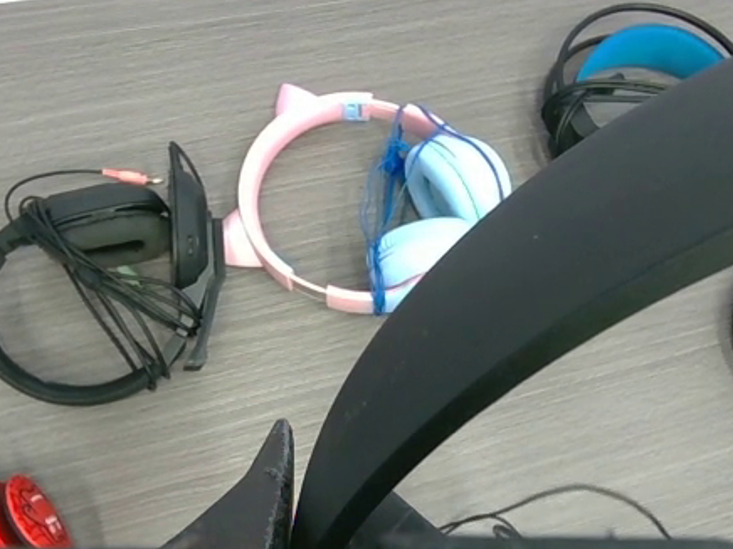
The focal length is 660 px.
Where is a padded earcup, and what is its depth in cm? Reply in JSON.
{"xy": [456, 177], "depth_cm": 47.3}
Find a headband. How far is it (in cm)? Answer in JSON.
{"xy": [303, 109], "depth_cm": 52.6}
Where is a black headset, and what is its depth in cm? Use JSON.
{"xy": [98, 230], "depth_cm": 44.2}
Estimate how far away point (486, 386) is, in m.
0.062
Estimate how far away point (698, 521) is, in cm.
51.1
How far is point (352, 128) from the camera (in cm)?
55.4
